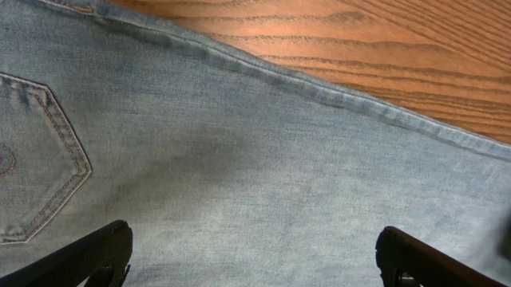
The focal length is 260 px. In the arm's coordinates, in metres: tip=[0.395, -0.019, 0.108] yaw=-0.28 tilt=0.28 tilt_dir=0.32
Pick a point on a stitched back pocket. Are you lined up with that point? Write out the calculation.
Stitched back pocket: pixel (40, 160)
Going straight down, the gripper lands at: (220, 144)
Error right in the image ≈ -0.126 m
Error up in the image ≈ -0.005 m
Image right, in the arm's axes = (cos(yaw), sin(yaw)) = (cos(-0.28), sin(-0.28)) = (0.961, -0.276)
Image up, in the arm's axes = (-sin(yaw), cos(yaw)) = (0.276, 0.961)
Move = error right × image right + error up × image up = -0.126 × (0.961, -0.276) + (-0.005) × (0.276, 0.961) = (-0.122, 0.030) m
Goal = tip + move = (0.395, -0.019) + (-0.122, 0.030) = (0.273, 0.011) m
Length of the move = √((-0.122)² + 0.030²) = 0.126 m
Lined up (within 0.02 m)? 0.126 ≥ 0.02, so no
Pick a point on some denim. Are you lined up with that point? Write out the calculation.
Denim: pixel (240, 160)
Going straight down, the gripper lands at: (220, 144)
Error right in the image ≈ 0.016 m
Error up in the image ≈ -0.015 m
Image right, in the arm's axes = (cos(yaw), sin(yaw)) = (cos(-0.28), sin(-0.28)) = (0.961, -0.276)
Image up, in the arm's axes = (-sin(yaw), cos(yaw)) = (0.276, 0.961)
Move = error right × image right + error up × image up = 0.016 × (0.961, -0.276) + (-0.015) × (0.276, 0.961) = (0.011, -0.019) m
Goal = tip + move = (0.395, -0.019) + (0.011, -0.019) = (0.406, -0.038) m
Length of the move = √(0.011² + (-0.019)²) = 0.022 m
Lined up (within 0.02 m)? 0.022 ≥ 0.02, so no
